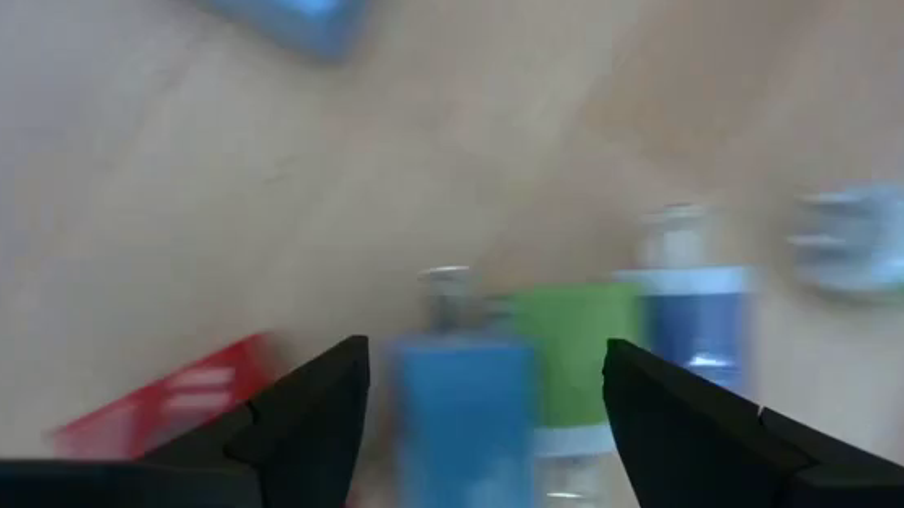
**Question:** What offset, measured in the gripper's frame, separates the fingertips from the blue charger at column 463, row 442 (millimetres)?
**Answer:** left: 4mm, down: 13mm, back: 10mm

